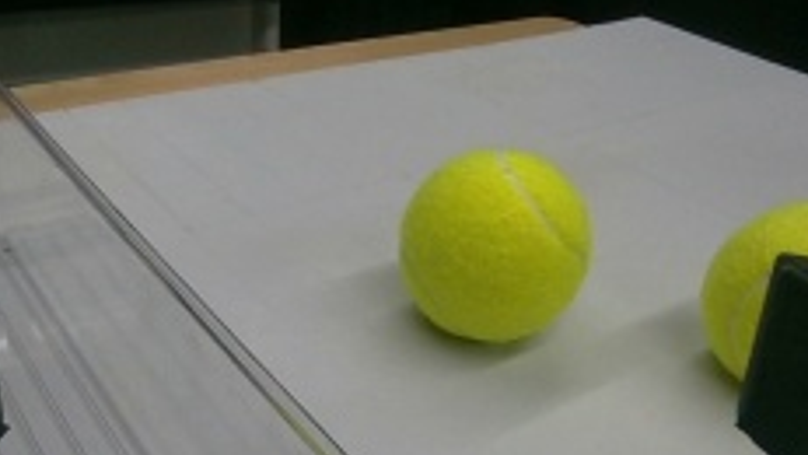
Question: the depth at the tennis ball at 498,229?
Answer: Its depth is about 0.239 meters.

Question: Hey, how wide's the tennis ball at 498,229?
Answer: 0.062 meters or so.

